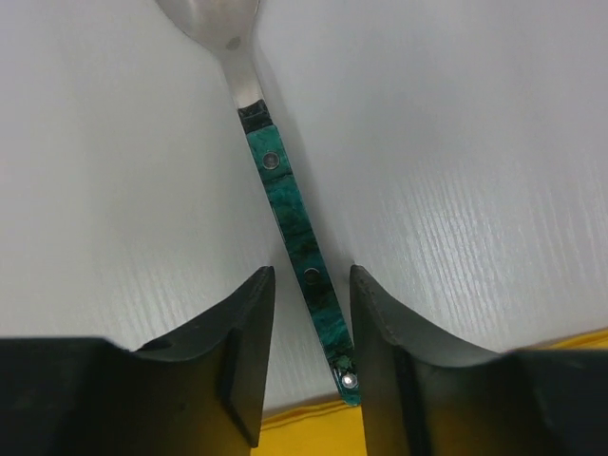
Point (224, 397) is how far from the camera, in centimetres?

6.9 cm

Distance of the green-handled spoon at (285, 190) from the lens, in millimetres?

137 mm

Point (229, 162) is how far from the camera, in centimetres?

14.2 cm

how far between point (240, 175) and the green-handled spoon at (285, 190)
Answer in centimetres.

1.9 cm

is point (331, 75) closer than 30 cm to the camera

Yes

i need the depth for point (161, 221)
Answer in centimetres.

14.6 cm

